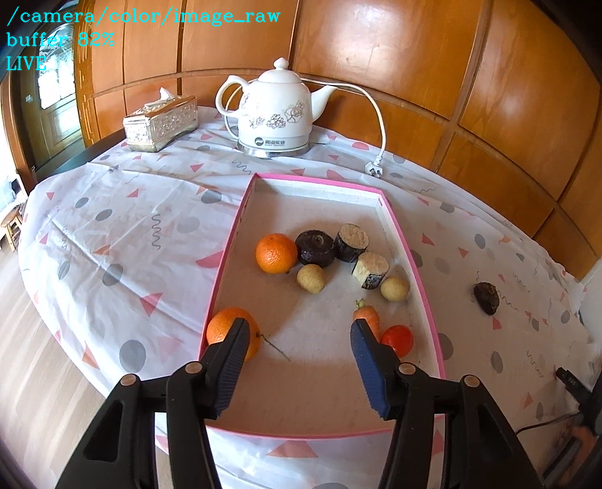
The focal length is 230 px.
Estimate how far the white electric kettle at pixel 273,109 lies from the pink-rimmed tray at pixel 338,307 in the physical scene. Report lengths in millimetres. I get 338 mm.
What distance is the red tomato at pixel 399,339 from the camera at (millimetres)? The depth is 170 mm.
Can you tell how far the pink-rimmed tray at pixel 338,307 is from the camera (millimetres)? Around 209 mm.
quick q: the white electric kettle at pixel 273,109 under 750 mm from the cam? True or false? True.
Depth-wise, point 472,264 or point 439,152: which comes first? Point 472,264 is closest.
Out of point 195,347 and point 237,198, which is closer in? Should be point 195,347.
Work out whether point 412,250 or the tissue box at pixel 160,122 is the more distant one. The tissue box at pixel 160,122, by depth.
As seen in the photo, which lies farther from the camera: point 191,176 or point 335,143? Point 335,143 sits farther back.
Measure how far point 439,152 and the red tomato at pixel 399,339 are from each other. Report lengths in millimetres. I'd say 455 mm.
